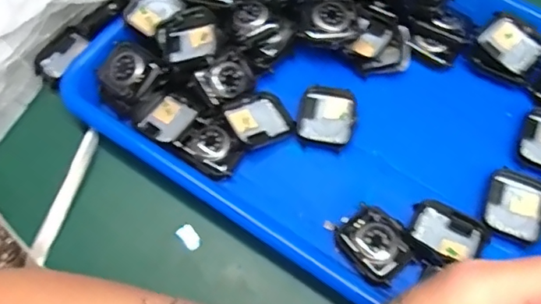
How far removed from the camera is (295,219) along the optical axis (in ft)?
1.131

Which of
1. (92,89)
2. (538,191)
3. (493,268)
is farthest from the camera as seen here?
(92,89)

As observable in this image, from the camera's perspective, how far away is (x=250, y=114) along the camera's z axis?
37.0 centimetres

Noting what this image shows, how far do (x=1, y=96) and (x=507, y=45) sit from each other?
14.10 inches

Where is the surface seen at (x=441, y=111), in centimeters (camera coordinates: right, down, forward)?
(11.8, -2.8, 37.2)

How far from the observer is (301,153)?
0.362 meters

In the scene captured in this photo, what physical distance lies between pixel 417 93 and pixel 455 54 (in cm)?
4.4

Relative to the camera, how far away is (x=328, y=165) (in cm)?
35.9

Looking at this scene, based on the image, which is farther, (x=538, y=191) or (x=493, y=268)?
(x=538, y=191)

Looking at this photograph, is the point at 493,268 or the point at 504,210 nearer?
the point at 493,268

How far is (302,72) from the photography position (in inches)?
15.10

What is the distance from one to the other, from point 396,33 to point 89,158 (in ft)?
0.769

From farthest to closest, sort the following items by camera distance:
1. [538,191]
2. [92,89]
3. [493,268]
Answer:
[92,89] > [538,191] > [493,268]

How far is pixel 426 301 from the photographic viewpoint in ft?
0.735

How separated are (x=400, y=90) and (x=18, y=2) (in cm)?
26.4

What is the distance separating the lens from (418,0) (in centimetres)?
37.8

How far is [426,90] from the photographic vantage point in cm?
37.8

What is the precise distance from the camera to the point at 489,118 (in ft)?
1.212

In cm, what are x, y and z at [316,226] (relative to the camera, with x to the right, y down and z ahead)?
(2.9, 4.7, 34.2)

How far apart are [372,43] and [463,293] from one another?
211mm

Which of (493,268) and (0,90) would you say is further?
(0,90)

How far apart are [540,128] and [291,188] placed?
0.172 m

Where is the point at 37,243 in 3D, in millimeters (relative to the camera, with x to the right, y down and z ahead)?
(-145, 57, 337)
